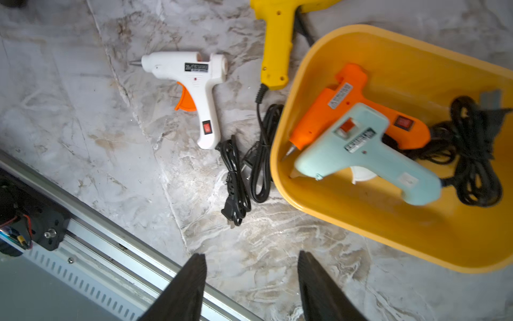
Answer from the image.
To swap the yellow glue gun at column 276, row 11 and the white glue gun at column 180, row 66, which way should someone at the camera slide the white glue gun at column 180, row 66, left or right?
right

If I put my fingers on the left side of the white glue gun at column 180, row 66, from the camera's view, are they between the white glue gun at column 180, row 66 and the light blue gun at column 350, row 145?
no

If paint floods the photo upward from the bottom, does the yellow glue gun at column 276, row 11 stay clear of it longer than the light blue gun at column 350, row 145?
yes

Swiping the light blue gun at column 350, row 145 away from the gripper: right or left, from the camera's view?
right

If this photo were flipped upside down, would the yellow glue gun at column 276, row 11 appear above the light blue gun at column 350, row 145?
no

